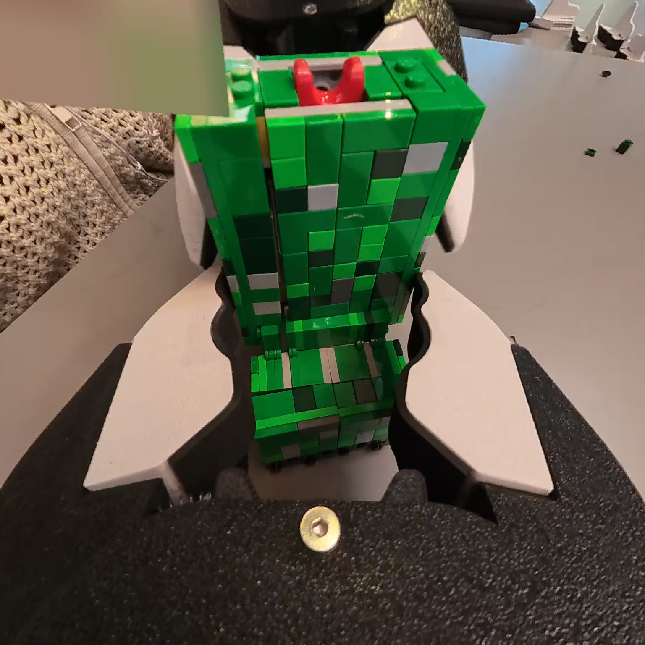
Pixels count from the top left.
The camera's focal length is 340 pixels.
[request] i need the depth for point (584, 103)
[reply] Approx. 38.1 cm
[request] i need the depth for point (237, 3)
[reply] Approx. 12.7 cm
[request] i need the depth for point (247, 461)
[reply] Approx. 17.0 cm
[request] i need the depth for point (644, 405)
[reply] Approx. 18.8 cm
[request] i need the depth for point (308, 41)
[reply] Approx. 13.1 cm
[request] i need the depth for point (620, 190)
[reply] Approx. 29.2 cm
